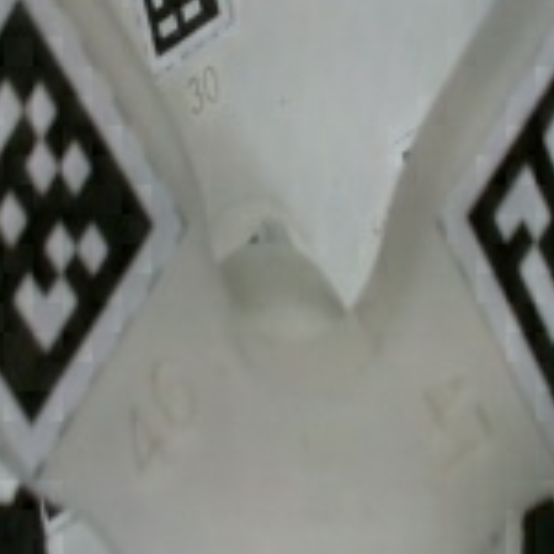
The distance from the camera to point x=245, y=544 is 71 mm.
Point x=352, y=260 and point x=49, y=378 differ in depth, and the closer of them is point x=49, y=378.
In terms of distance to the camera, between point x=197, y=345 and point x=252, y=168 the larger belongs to point x=252, y=168.
